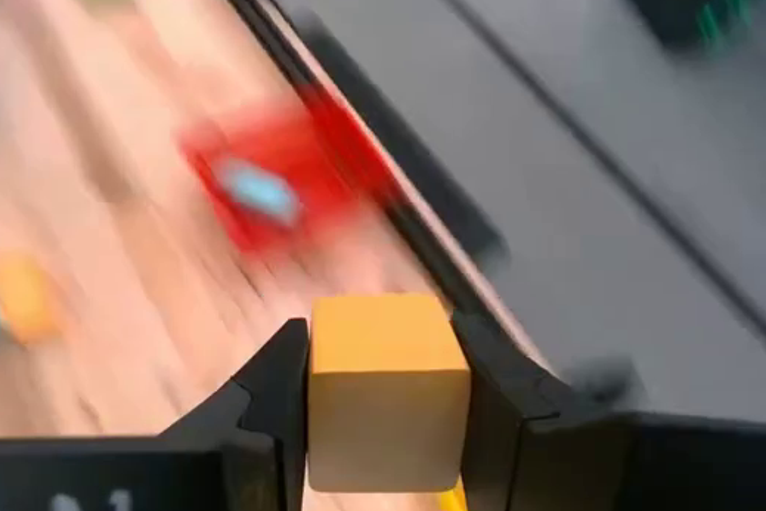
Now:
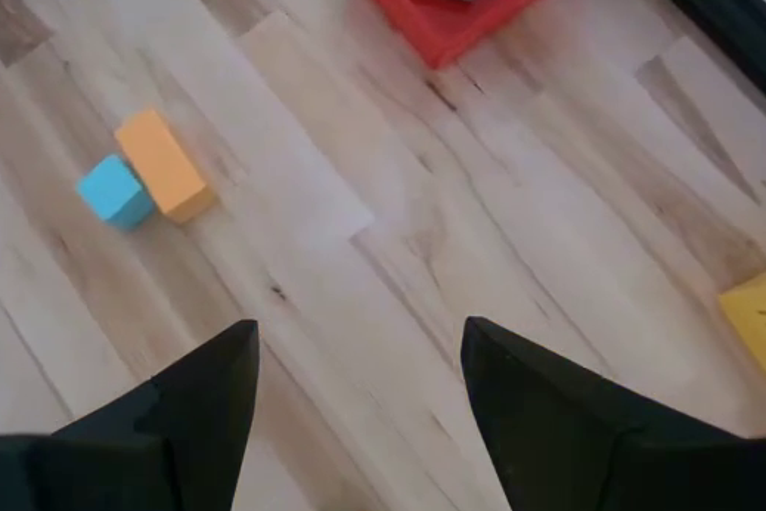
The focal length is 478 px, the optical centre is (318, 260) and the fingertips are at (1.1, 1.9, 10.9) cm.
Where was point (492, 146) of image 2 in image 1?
[271, 311]
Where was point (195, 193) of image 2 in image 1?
[38, 321]
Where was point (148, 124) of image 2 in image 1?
[14, 259]
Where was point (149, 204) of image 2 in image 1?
out of view
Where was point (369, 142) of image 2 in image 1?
[187, 299]
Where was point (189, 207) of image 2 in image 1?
[31, 330]
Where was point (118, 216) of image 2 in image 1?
out of view
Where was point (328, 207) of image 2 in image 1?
[145, 344]
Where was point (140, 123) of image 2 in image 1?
[9, 259]
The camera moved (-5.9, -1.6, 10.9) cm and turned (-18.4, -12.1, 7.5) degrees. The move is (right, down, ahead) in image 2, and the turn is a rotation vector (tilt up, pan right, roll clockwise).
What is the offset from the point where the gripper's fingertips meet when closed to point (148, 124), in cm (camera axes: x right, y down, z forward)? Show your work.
Match in image 1: (14, 259)
Lens distortion: small, but the shift is too small to rely on once the turn is undone
Depth by eye ≈ 27.6 cm
Right of the camera = (x - centre x) * depth / focal length = (148 - 318) * 27.6 / 478 = -9.8 cm
Down from the camera = (y - centre y) * depth / focal length = (124 - 260) * 27.6 / 478 = -7.9 cm
Offset = (right, down, depth) - fingertips = (-9.8, -7.9, 27.6) - (1.1, 1.9, 10.9) = (-10.9, -9.8, 16.7) cm
Between the fingers? no
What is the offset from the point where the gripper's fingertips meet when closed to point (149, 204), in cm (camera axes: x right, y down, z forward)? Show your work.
Match in image 1: out of view, so can't triangulate
Depth by eye ≈ 29.0 cm
Right of the camera = (x - centre x) * depth / focal length = (149 - 318) * 29.0 / 478 = -10.3 cm
Down from the camera = (y - centre y) * depth / focal length = (204 - 260) * 29.0 / 478 = -3.4 cm
Offset = (right, down, depth) - fingertips = (-10.3, -3.4, 29.0) - (1.1, 1.9, 10.9) = (-11.4, -5.3, 18.1) cm
Between the fingers? no
